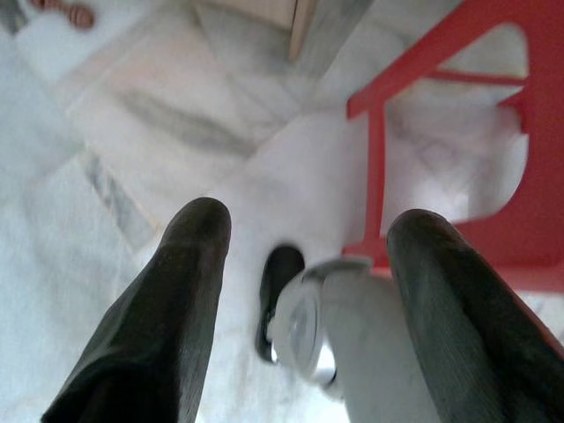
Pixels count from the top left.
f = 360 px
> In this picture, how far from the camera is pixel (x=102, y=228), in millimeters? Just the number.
597
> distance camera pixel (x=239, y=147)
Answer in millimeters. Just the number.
616
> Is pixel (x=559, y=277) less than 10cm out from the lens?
No.
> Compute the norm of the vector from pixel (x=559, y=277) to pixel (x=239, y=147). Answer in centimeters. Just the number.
48.6
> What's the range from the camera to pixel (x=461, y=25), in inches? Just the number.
13.9
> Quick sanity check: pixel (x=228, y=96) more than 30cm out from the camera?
Yes.
